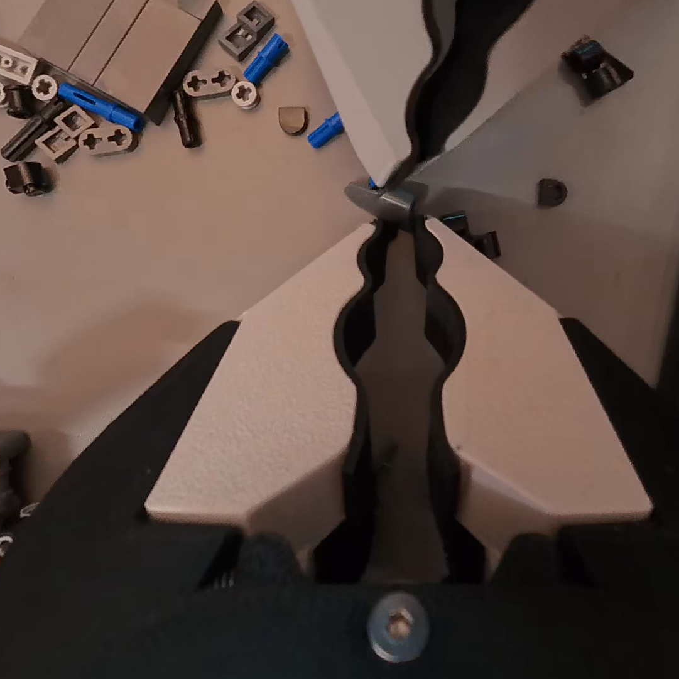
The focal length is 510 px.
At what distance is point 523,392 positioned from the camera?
78 mm

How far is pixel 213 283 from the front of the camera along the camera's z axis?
15.9cm

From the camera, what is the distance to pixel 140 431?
3.16 inches

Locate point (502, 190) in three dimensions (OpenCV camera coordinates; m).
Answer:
(0.051, -0.047, 0.146)

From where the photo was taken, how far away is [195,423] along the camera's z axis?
0.08 metres

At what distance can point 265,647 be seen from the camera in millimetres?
53

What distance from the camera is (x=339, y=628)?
5.3 cm

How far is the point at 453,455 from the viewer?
0.234 ft

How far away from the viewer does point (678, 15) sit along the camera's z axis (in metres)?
0.13

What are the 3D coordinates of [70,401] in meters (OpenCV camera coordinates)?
(-0.079, 0.016, 0.168)

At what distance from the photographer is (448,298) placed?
0.322 feet
